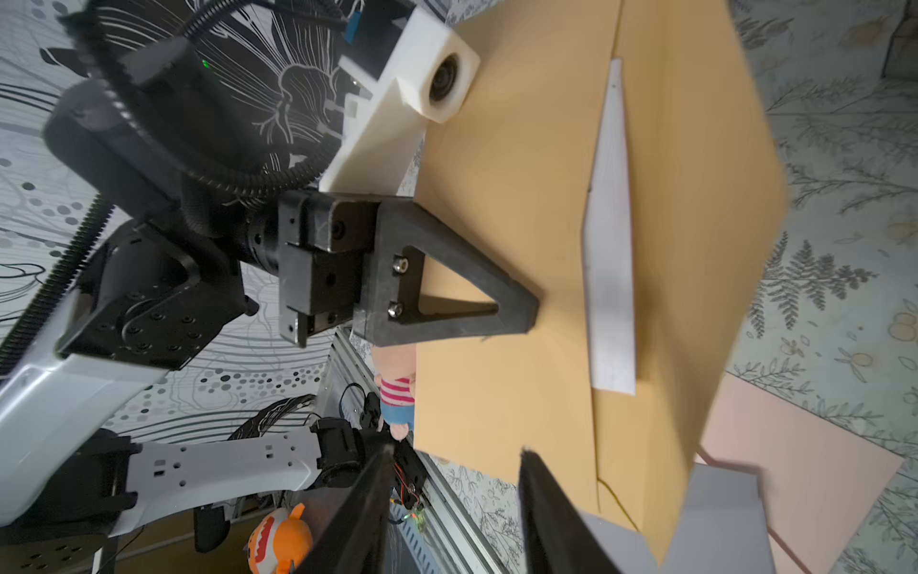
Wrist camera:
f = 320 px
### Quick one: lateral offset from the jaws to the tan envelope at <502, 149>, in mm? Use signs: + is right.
20

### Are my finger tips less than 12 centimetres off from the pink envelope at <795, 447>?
no

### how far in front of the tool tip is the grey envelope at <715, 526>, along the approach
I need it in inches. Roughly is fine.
3

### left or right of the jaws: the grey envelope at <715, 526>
right

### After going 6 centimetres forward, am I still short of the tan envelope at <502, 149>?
yes

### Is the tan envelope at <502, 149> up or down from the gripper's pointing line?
up

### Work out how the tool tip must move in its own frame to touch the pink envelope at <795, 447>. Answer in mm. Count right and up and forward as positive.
(240, -108, 95)

